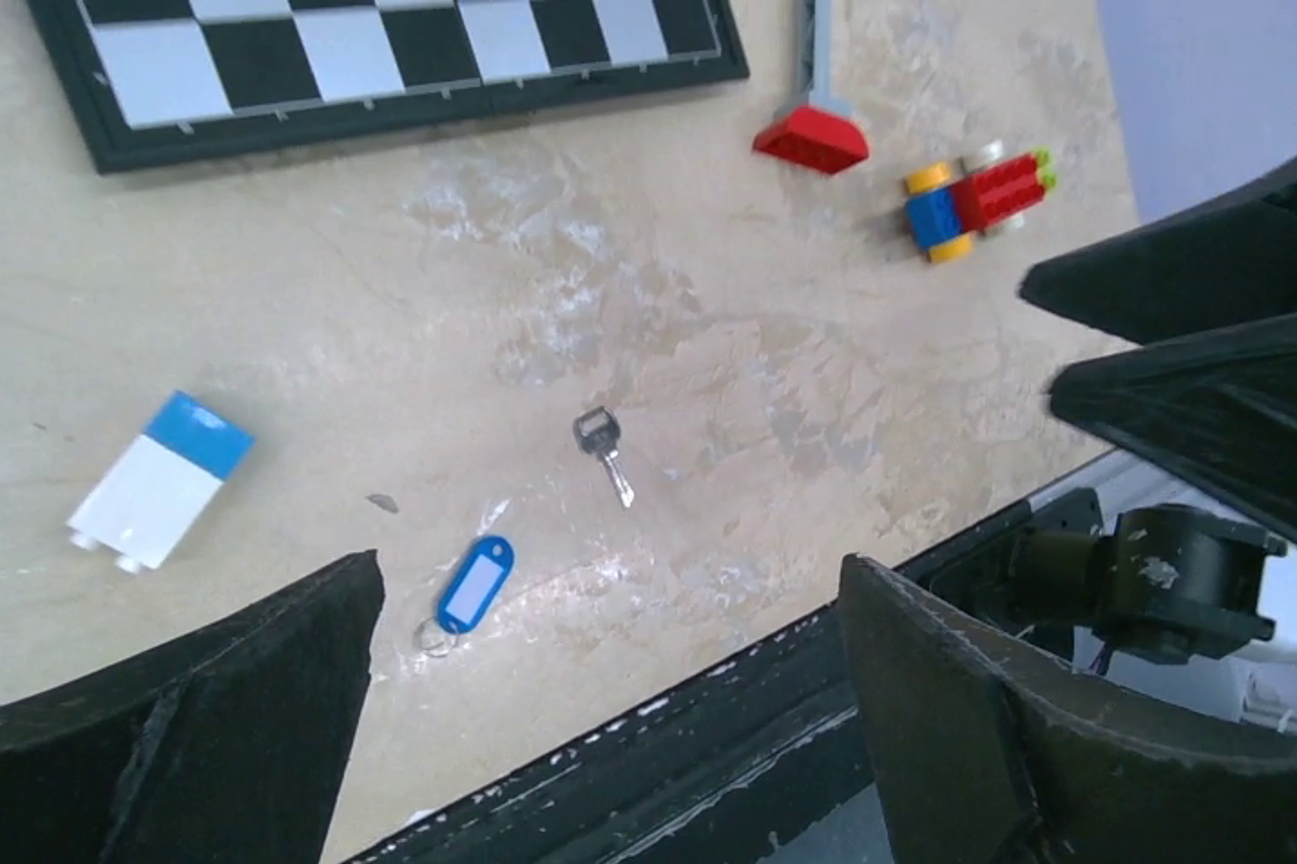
Counting pixel columns from the left edge, does the white label at column 471, row 582 sit in a higher-numbered column than the blue-and-white block at column 163, row 482?
Yes.
A hand reaching in from which edge of the photo is less likely to knock the blue-and-white block at column 163, row 482, right or left?
Right.
